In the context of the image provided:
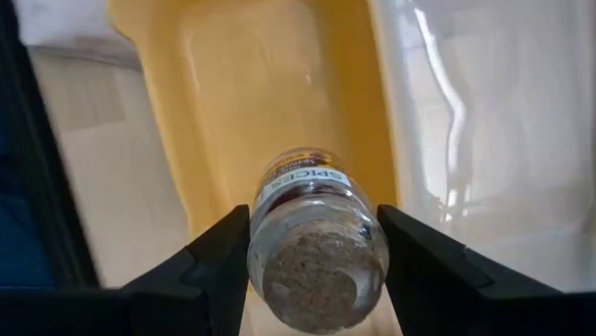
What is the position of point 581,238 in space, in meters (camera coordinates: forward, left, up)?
(0.210, -0.175, -0.043)

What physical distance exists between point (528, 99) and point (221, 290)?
210mm

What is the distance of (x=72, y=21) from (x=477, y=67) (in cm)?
22.1

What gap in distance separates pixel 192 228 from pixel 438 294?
125mm

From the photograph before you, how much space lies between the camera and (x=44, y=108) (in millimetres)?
195

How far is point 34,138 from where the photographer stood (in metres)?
0.193

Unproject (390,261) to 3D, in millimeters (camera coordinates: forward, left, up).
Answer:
(96, -26, -27)

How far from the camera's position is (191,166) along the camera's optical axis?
176 millimetres

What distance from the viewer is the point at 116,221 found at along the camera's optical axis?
20.9 cm

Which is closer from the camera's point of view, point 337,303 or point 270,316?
point 337,303

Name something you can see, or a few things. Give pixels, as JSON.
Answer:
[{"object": "clear tray", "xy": [491, 125]}]

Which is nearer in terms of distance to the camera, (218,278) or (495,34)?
(218,278)

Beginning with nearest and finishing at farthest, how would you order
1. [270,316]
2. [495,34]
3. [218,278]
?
[218,278]
[495,34]
[270,316]

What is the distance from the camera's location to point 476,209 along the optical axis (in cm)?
21.0

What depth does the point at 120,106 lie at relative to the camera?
19.5cm

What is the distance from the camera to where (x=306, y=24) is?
18.4 cm

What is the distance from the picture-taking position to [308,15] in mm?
184

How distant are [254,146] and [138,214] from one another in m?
0.088
